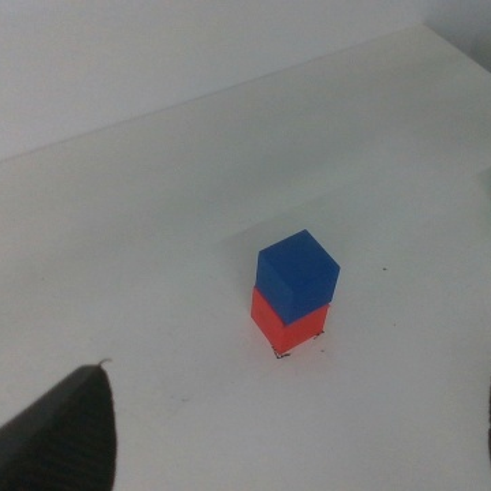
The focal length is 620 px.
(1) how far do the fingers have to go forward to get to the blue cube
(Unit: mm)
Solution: 361 mm
